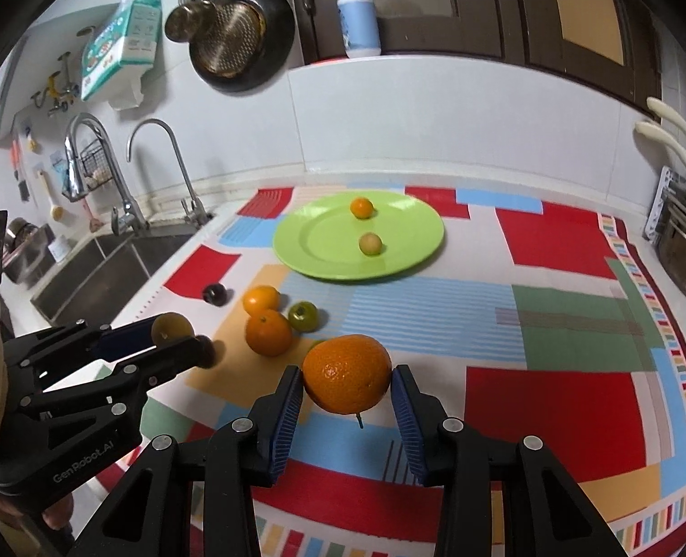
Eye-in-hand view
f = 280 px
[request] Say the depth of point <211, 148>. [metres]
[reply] Roughly 0.510 m.
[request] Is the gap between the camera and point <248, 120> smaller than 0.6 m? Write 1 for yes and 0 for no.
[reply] 1
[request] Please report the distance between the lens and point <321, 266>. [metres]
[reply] I'd estimate 0.298 m.
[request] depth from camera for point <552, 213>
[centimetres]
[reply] Depth: 35.4 cm.
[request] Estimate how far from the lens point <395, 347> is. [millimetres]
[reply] Point <395, 347> sits about 222 mm away.
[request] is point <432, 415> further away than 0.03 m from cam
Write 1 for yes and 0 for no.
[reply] 1
